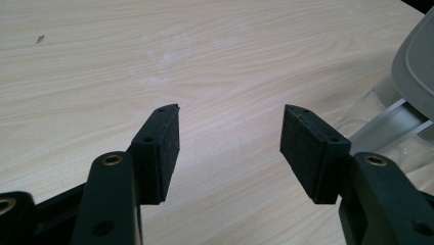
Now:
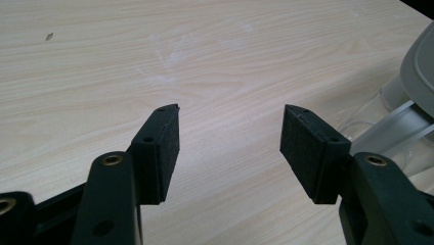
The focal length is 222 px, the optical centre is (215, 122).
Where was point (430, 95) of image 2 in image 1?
[421, 92]
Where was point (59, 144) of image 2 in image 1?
[50, 148]
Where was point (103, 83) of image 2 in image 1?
[95, 85]
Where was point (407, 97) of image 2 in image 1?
[399, 95]
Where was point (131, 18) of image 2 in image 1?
[124, 19]
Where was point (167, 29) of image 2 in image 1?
[160, 29]
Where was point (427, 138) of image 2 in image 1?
[419, 136]
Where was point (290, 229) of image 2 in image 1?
[284, 229]
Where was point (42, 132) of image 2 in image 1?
[33, 136]
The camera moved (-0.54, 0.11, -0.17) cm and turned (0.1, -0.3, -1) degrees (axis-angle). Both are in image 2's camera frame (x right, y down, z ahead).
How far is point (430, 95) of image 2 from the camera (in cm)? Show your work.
Match in image 1: (421, 92)
Lens distortion: small
Without the rotation = (421, 92) rotated by (-0.1, 0.3, 1) degrees = (424, 96)
Shift in x = 424 - 430 = -6 px, too small to triangulate
Depth by eye ≈ 13.4 cm
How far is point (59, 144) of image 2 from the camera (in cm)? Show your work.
Match in image 1: (50, 148)
Lens distortion: small
Without the rotation = (50, 148) rotated by (-0.1, 0.3, 1) degrees = (51, 145)
Shift in x = 51 - 59 = -8 px, too small to triangulate
Depth by eye ≈ 18.3 cm
